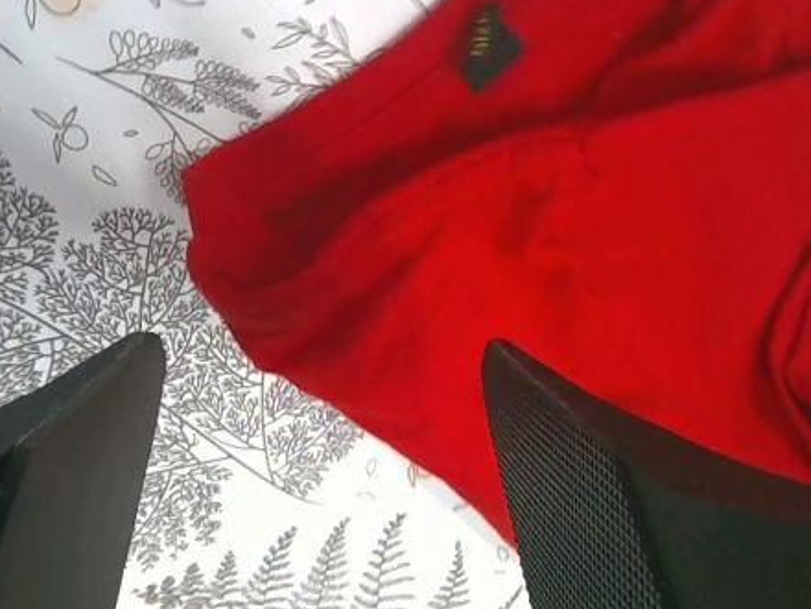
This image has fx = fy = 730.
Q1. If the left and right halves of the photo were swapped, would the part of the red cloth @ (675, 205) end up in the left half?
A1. yes

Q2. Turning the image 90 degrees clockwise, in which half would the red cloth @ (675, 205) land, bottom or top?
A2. bottom

